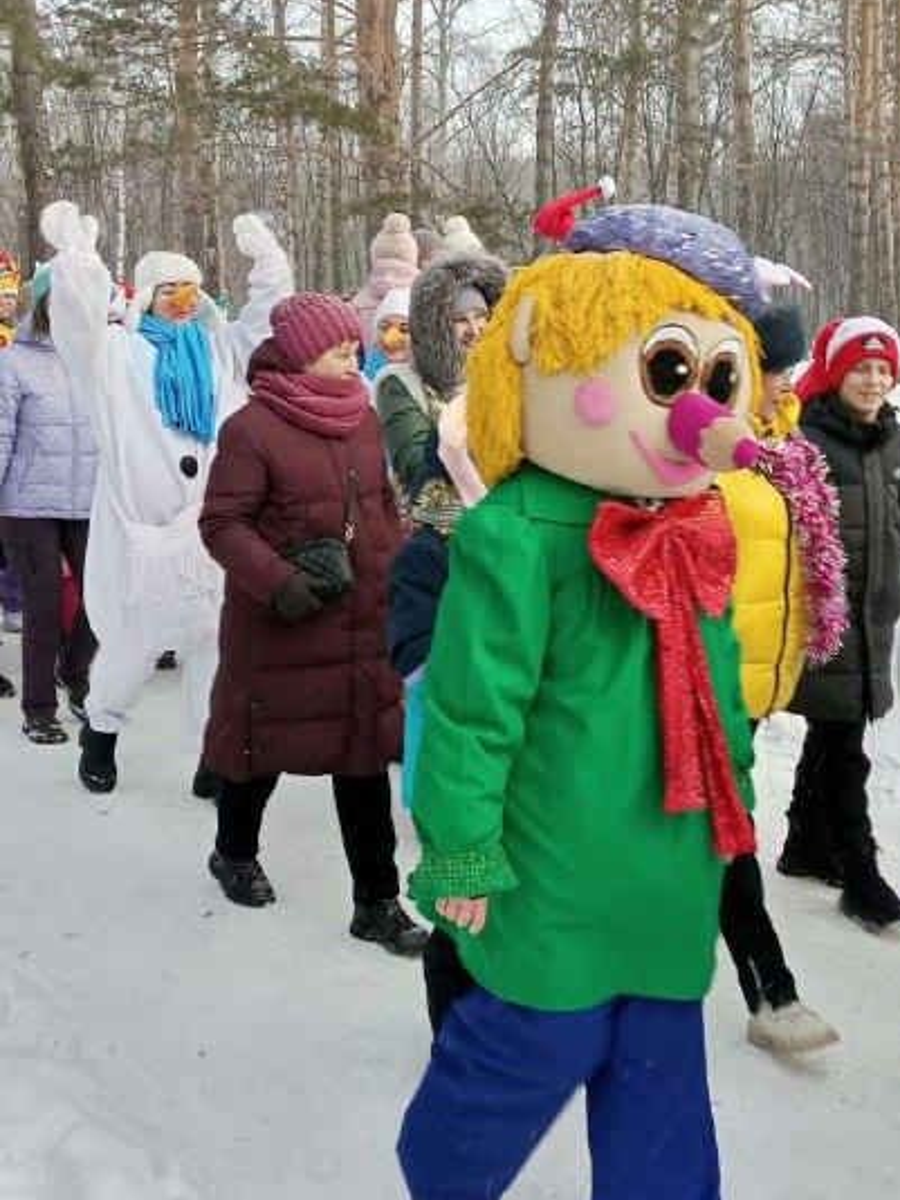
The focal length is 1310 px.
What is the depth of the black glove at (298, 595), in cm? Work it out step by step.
Edges: (286, 578), (311, 616)
Physical span ≈ 12.7 cm
Apparent span = √((311 - 286)² + (616 - 578)²) = 45 px
Depth = focal length · physical span / apparent span = 1310 · 12.7 / 45 = 369.7 cm
